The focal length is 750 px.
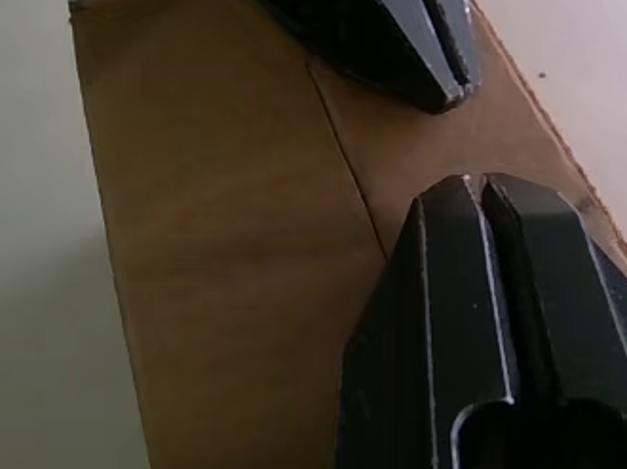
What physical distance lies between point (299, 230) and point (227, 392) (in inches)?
0.94

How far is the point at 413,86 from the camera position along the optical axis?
116 mm

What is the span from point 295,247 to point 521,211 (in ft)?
0.104

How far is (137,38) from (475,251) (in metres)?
0.073

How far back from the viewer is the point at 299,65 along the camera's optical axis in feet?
0.387

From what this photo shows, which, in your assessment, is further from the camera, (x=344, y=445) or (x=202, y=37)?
(x=202, y=37)

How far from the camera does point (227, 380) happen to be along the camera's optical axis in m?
0.092

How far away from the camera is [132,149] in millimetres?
115

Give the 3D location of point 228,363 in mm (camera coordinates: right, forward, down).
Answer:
(-10, 94, 16)

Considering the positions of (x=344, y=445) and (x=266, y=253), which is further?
(x=266, y=253)

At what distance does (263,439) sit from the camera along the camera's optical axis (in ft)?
0.289

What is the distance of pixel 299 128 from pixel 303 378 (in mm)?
39

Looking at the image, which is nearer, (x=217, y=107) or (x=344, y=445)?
(x=344, y=445)

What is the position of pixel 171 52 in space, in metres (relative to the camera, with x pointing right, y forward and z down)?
(-0.023, 0.121, -0.029)

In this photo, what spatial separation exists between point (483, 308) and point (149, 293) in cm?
5.1

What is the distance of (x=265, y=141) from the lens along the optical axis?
11.1 cm

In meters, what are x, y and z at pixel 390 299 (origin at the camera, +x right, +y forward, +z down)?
(0.008, 0.075, 0.007)

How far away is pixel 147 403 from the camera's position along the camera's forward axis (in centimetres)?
9.5

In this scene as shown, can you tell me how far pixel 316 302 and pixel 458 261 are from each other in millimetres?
28

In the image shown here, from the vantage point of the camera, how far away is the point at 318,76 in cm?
11.7

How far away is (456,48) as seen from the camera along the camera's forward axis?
0.113 m
